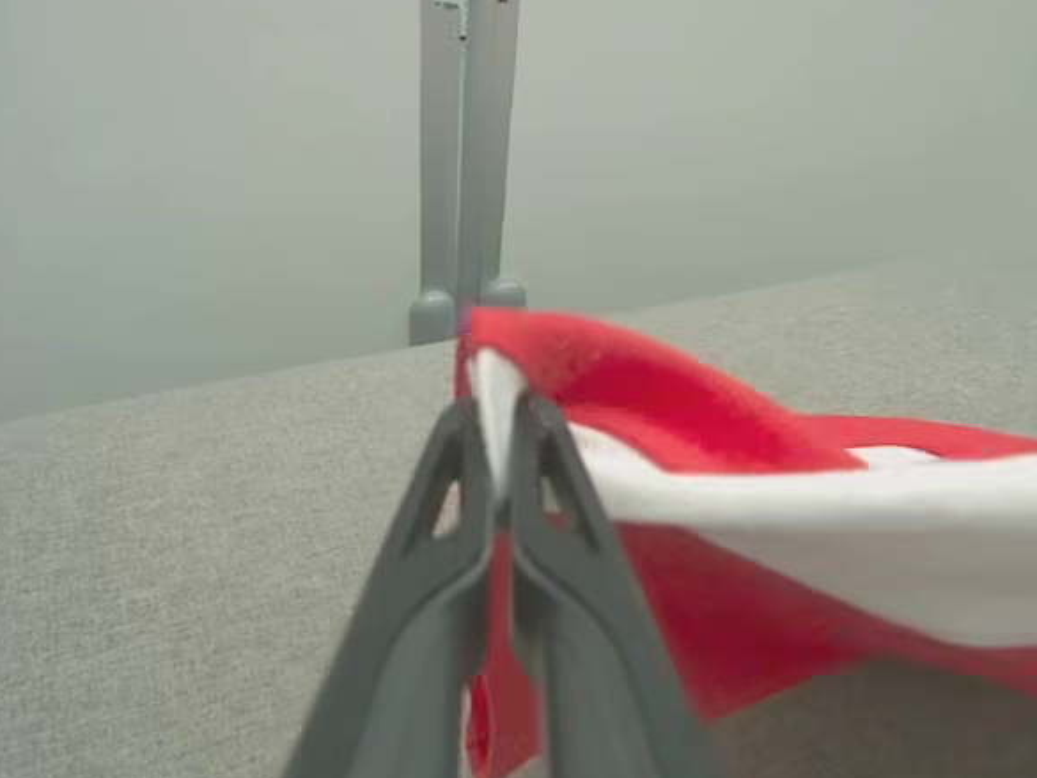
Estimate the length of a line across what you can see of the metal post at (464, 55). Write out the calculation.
True size ≈ 7.3 cm
Endpoints: (421, 55), (516, 57)
Apparent size = √((516 - 421)² + (57 - 55)²) = 95 px
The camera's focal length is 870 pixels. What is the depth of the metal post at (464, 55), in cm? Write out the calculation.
Distance from the camera = focal length × true size / apparent size = 870 × 7.3 / 95 = 66.9 cm
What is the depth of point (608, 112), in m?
0.70
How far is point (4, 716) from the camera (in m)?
0.23
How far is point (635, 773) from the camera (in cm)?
6.0
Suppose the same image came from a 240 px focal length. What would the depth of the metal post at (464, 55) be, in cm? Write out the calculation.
Distance from the camera = focal length × true size / apparent size = 240 × 7.3 / 95 = 18.4 cm
